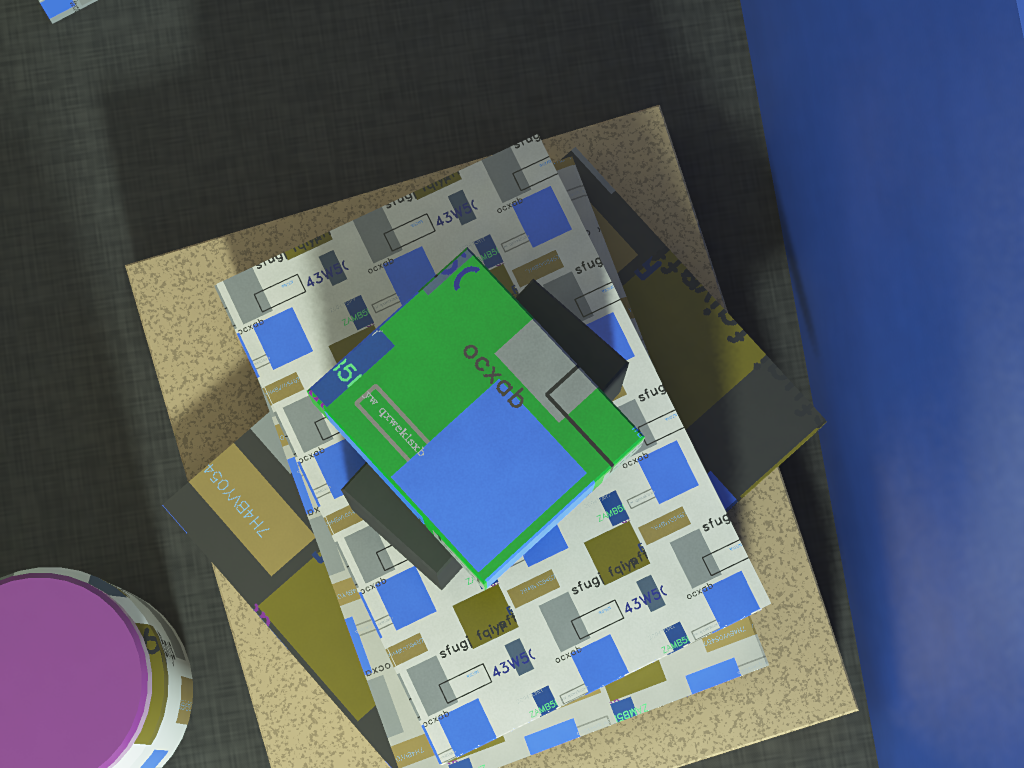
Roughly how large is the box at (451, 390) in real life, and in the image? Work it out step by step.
Real span ≈ 8.7 cm
Opposite edges: (386, 319), (565, 514)
Apparent span = √((565 - 386)² + (514 - 319)²) = 265 px
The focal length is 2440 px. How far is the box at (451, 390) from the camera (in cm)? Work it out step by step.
Distance from the camera = focal length · real span / apparent span = 2440 · 8.7 / 265 = 80.1 cm
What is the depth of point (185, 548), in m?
1.01
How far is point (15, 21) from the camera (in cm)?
104.4
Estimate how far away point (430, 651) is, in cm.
88.2
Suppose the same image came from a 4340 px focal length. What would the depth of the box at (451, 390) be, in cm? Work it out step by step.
Distance from the camera = focal length · real span / apparent span = 4340 · 8.7 / 265 = 142.5 cm
